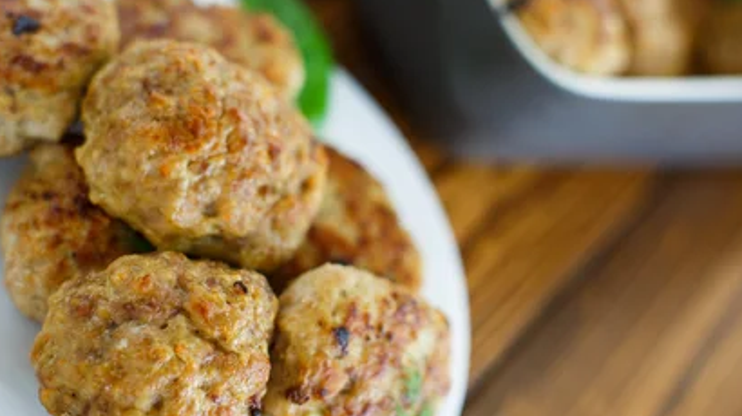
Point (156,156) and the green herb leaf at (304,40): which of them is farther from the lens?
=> the green herb leaf at (304,40)
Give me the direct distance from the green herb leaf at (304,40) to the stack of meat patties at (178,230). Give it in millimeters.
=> about 118 mm
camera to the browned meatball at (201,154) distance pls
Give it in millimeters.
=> about 284 mm
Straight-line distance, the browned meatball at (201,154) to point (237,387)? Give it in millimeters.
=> about 54 mm
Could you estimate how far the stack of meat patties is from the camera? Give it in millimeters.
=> about 285 mm
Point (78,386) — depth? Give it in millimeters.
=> about 261 mm
